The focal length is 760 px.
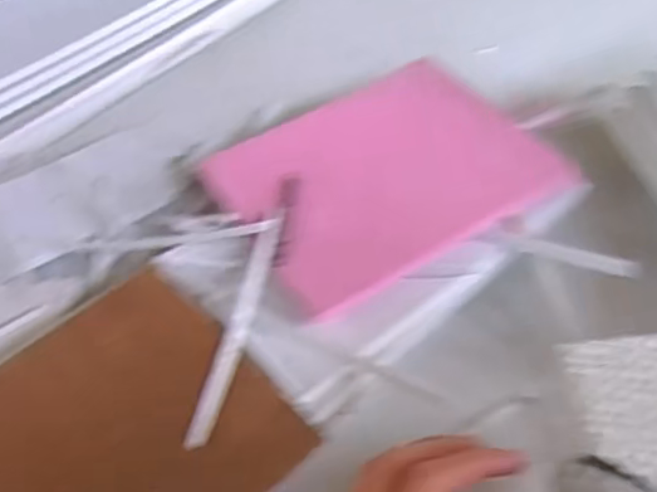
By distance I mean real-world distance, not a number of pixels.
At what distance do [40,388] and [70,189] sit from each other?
0.780 feet

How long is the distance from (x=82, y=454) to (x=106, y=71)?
53.4cm

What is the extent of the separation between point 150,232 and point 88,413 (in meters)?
0.211

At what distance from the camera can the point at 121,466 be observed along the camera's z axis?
22.48 inches

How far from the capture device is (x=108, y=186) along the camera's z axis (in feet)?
2.473

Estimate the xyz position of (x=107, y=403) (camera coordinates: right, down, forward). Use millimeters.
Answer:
(-171, 122, 585)

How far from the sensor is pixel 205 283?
0.642m

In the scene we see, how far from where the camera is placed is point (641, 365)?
38.1 centimetres

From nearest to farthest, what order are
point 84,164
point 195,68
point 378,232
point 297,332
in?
1. point 297,332
2. point 378,232
3. point 84,164
4. point 195,68

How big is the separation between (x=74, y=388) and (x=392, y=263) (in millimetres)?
275

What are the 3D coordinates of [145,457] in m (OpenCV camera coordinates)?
(-0.140, 0.161, 0.577)

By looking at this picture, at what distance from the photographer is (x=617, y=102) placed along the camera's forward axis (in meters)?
0.706

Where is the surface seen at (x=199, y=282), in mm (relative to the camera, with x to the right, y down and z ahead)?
(-110, 31, 641)

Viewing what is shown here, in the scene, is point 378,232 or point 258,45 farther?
point 258,45

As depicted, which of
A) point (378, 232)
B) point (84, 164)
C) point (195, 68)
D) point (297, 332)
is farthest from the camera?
point (195, 68)

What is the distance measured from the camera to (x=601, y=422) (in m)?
0.365

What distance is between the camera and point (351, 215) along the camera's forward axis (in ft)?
2.187

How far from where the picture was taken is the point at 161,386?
23.61 inches

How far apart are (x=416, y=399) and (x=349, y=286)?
0.122 m

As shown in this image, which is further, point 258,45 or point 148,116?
point 258,45

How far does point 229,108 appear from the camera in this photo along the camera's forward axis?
0.853 metres

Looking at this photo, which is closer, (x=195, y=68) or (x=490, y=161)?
(x=490, y=161)

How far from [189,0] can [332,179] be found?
45.3 cm
